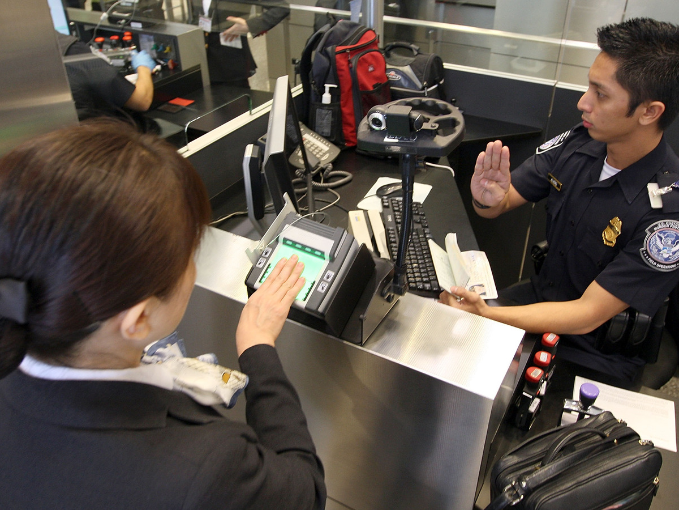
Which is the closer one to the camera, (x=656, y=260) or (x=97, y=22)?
(x=656, y=260)

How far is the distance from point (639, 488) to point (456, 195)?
50.1 inches

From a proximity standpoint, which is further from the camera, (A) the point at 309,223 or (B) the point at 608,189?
(B) the point at 608,189

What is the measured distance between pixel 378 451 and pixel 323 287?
0.45m

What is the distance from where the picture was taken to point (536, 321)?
1502 millimetres

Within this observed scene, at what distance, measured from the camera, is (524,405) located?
3.99 feet

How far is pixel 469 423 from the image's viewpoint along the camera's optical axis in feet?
3.22

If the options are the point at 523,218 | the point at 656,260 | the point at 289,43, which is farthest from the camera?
the point at 289,43

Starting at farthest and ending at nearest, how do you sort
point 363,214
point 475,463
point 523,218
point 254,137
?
1. point 523,218
2. point 254,137
3. point 363,214
4. point 475,463

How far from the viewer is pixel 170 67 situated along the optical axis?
115 inches

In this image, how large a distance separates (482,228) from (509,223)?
0.14 m

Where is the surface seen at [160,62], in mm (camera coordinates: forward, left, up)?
(2919, 954, 1029)

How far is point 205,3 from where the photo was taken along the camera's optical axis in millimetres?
3374

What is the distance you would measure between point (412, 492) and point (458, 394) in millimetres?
384

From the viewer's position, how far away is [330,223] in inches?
73.2

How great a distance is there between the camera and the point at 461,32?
8.63 ft

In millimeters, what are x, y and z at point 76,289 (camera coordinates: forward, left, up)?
(583, 280, -37)

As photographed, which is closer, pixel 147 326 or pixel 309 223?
pixel 147 326

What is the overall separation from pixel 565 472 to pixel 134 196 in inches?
34.1

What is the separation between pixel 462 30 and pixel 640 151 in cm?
122

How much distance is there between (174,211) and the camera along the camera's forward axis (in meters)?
0.64

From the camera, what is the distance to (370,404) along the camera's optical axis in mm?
1114

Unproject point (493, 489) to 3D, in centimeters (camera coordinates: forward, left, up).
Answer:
(104, -29, -45)
